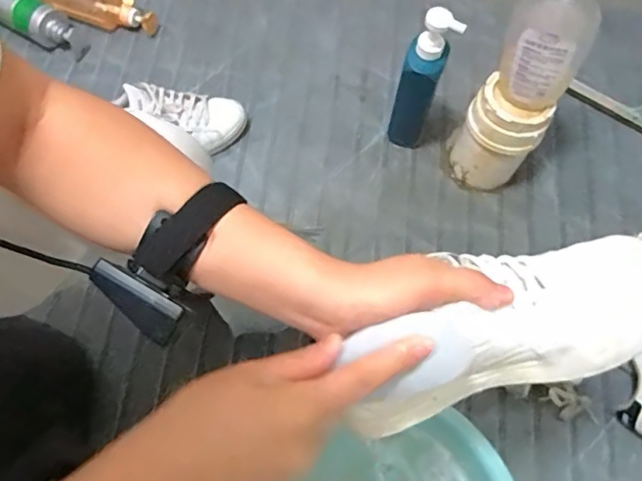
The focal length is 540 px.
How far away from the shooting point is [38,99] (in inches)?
12.55

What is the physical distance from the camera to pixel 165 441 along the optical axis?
11.22 inches

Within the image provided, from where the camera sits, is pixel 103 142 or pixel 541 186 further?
pixel 541 186

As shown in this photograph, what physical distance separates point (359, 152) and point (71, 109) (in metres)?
0.643

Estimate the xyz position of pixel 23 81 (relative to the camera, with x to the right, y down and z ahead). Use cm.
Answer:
(-17.9, -9.5, 31.6)

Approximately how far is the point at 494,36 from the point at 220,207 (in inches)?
32.85

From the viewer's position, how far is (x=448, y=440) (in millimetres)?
653

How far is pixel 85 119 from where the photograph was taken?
32.9cm

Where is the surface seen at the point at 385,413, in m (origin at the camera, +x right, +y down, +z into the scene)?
(0.045, 0.121, 0.377)

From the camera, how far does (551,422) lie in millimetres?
772

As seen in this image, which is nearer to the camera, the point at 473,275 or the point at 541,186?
the point at 473,275

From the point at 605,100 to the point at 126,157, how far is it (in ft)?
2.890

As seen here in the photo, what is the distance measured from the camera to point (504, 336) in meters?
0.343

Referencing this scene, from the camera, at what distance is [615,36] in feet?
3.200

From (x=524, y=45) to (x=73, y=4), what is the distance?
2.629 ft

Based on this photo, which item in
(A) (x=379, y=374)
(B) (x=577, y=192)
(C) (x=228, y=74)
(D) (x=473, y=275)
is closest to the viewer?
(A) (x=379, y=374)

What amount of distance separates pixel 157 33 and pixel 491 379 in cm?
87.8

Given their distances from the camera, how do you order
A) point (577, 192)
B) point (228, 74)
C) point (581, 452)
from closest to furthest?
point (581, 452), point (577, 192), point (228, 74)

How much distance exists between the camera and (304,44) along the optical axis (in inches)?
39.21

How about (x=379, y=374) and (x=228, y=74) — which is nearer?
(x=379, y=374)

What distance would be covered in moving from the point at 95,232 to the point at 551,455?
0.695 m

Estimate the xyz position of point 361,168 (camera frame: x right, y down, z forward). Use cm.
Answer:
(6.8, -12.3, 91.5)

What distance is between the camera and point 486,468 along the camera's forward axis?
0.630m
